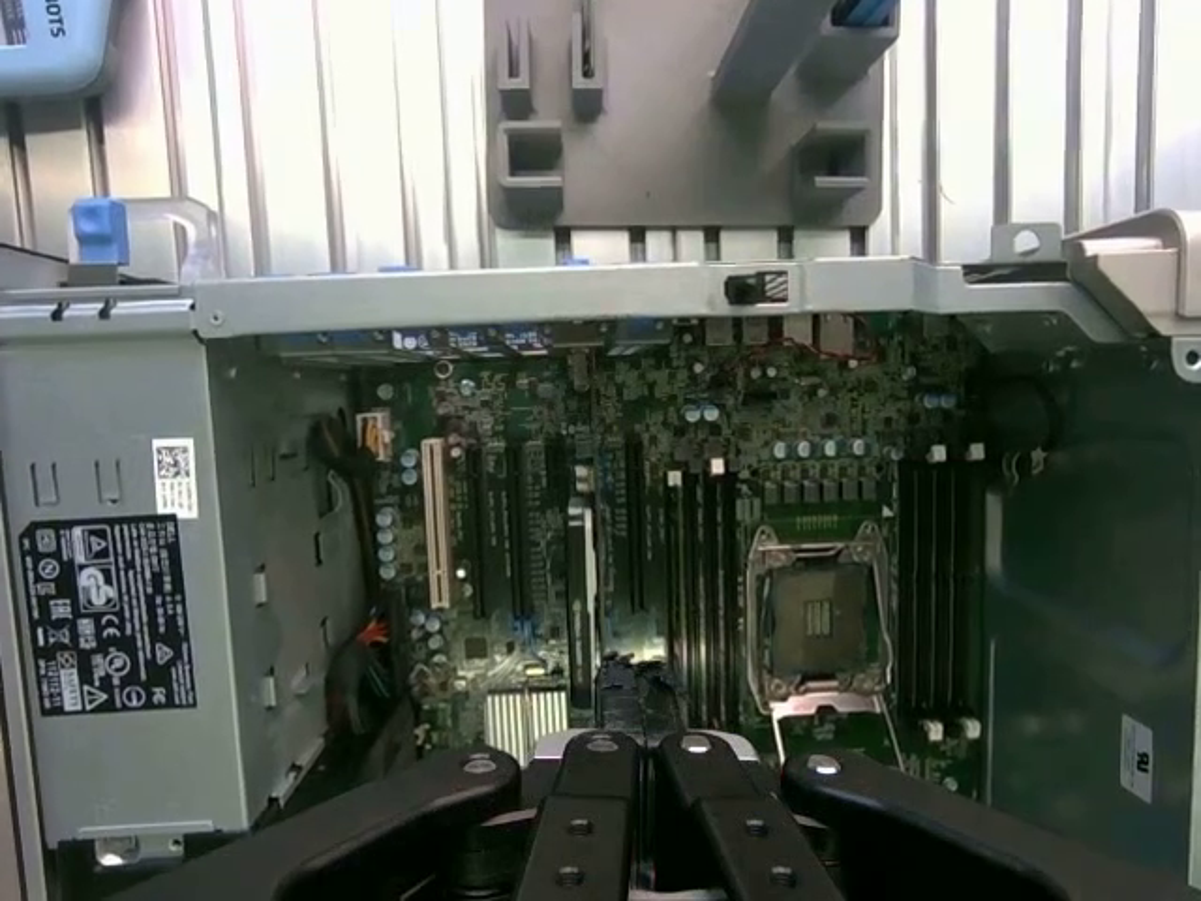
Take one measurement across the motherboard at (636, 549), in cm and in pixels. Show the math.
Real size: about 32.3 cm
Opposite edges: (376, 545), (980, 555)
Size in the image = sqrt((980 - 376)^2 + (555 - 545)^2) = 604 px
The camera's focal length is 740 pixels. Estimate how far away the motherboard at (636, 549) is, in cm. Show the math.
Depth = focal length * real size / size in the image = 740 * 32.3 / 604 = 39.6 cm
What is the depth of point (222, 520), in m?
0.239
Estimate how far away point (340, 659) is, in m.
0.331
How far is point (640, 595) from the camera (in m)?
0.394
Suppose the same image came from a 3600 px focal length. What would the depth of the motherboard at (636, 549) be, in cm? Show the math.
Depth = focal length * real size / size in the image = 3600 * 32.3 / 604 = 192.5 cm
